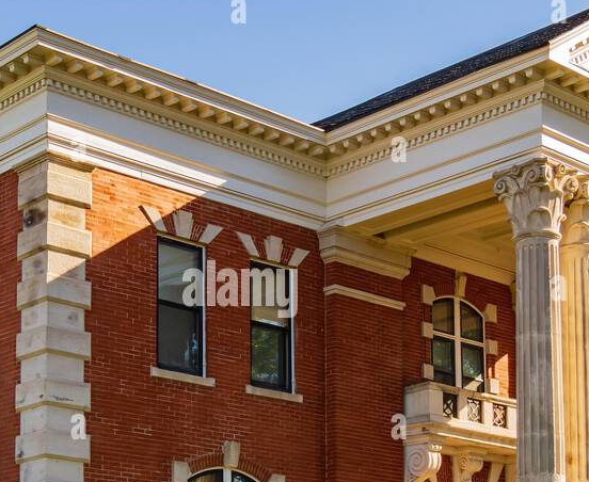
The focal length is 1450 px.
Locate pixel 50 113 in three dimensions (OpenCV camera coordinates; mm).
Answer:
(-3741, -1953, 22247)

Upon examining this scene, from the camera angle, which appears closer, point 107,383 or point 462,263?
point 107,383

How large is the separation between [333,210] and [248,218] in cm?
191

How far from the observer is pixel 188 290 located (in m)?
24.0

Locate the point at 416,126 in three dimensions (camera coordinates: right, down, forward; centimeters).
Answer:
(208, -195, 2496)

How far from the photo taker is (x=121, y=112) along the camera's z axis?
23.3 m

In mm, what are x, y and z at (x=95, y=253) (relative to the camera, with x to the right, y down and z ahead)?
(-3111, 190, 22563)

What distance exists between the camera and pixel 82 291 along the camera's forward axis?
2205 cm

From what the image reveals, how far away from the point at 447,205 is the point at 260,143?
134 inches

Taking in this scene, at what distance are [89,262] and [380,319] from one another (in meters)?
6.48

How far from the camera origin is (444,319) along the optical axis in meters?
28.3

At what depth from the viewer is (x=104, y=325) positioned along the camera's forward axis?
22.4 m

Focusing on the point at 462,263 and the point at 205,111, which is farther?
the point at 462,263

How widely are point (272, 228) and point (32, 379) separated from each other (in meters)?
5.80

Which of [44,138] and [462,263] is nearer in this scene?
[44,138]

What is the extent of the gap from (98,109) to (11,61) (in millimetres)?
1566

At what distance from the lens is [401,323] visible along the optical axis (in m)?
27.1

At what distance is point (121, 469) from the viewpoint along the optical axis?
866 inches

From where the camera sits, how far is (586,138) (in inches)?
959

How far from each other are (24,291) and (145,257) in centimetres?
222

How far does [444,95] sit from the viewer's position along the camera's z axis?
24.1m
